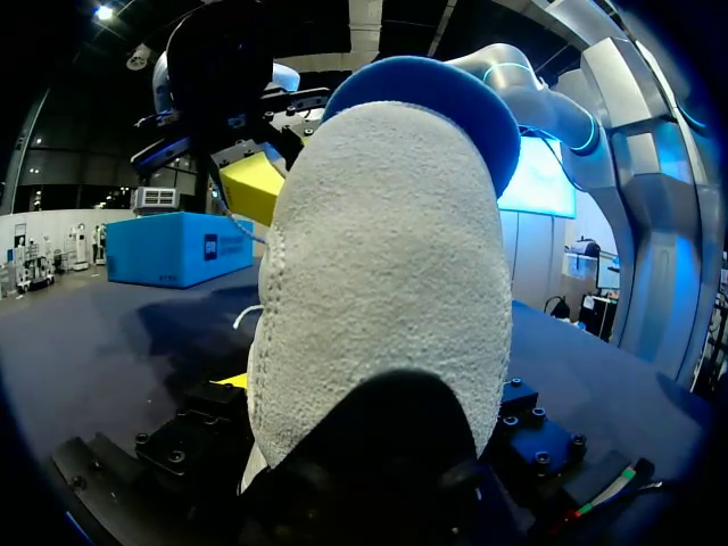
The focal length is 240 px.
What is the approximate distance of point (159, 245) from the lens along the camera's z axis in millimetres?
336

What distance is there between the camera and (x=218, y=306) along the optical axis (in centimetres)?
29.0

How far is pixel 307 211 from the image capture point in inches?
2.40

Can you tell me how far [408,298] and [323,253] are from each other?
23mm

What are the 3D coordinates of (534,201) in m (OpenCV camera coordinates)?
(1.324, -0.591, 1.441)

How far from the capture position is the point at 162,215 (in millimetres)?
324

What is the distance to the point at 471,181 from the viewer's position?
6.3 centimetres

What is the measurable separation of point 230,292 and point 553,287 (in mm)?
3057

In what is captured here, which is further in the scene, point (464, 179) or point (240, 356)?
point (240, 356)

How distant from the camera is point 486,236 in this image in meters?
0.060

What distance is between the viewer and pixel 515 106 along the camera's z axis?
0.292m

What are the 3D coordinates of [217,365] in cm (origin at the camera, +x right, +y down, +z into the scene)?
(-11.1, 6.7, 15.2)

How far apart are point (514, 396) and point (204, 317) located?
0.302 m

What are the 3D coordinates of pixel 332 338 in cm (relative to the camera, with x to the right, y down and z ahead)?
(-0.7, 1.4, 5.3)

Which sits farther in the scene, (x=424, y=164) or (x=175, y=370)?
(x=175, y=370)

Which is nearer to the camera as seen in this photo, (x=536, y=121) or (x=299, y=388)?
(x=299, y=388)

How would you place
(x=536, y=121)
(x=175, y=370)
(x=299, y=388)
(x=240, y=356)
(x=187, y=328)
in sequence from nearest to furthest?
1. (x=299, y=388)
2. (x=175, y=370)
3. (x=240, y=356)
4. (x=187, y=328)
5. (x=536, y=121)

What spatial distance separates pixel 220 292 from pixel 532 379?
0.437m

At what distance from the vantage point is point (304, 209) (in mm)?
61

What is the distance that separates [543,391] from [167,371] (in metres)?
0.282

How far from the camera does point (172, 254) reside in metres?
0.341

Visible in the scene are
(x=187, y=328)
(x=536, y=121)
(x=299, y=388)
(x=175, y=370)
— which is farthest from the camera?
(x=536, y=121)

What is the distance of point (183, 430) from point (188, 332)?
0.601 ft
